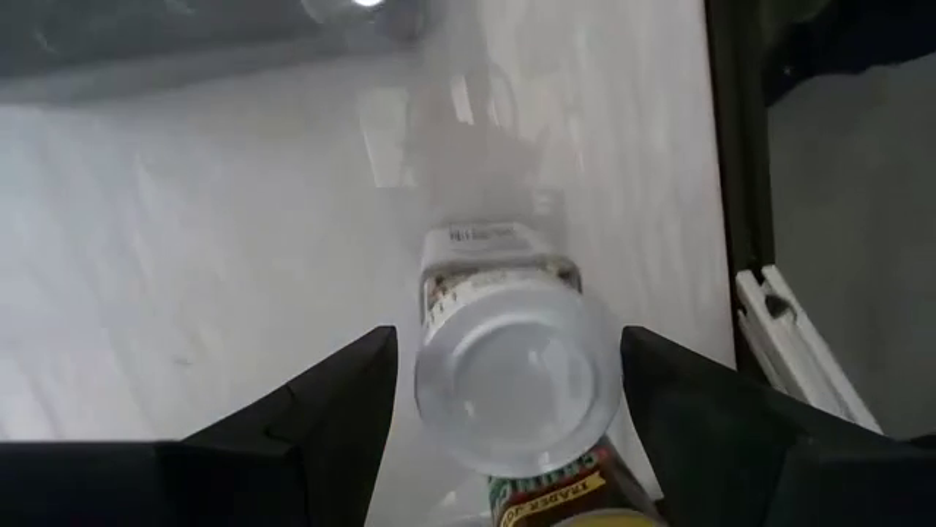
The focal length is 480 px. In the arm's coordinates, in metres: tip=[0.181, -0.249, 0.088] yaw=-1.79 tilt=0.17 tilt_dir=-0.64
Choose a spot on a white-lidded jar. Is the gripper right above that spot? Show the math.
White-lidded jar: at (515, 372)
Where the gripper would land: (515, 350)
Error right in the picture ~ -0.002 m
Error up in the picture ~ -0.002 m
Picture right, in the arm's axes = (cos(yaw), sin(yaw)) = (cos(-1.79), sin(-1.79)) = (-0.217, -0.976)
Picture up, in the arm's axes = (-sin(yaw), cos(yaw)) = (0.976, -0.217)
Move = error right * picture right + error up * picture up = -0.002 * (-0.217, -0.976) + (-0.002) * (0.976, -0.217) = (-0.002, 0.002) m
Target = tip + move = (0.181, -0.249) + (-0.002, 0.002) = (0.179, -0.247) m
Distance to move = sqrt((-0.002)**2 + 0.002**2) = 0.003 m
Lined up (within 0.02 m)? 0.003 < 0.02, so yes
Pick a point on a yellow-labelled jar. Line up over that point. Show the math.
Yellow-labelled jar: at (563, 496)
Where the gripper would land: (515, 350)
Error right in the picture ~ 0.016 m
Error up in the picture ~ -0.048 m
Picture right, in the arm's axes = (cos(yaw), sin(yaw)) = (cos(-1.79), sin(-1.79)) = (-0.217, -0.976)
Picture up, in the arm's axes = (-sin(yaw), cos(yaw)) = (0.976, -0.217)
Move = error right * picture right + error up * picture up = 0.016 * (-0.217, -0.976) + (-0.048) * (0.976, -0.217) = (-0.050, -0.005) m
Target = tip + move = (0.181, -0.249) + (-0.050, -0.005) = (0.131, -0.254) m
Distance to move = sqrt((-0.050)**2 + (-0.005)**2) = 0.050 m
Already lined up (within 0.02 m)? 0.050 >= 0.02, so no
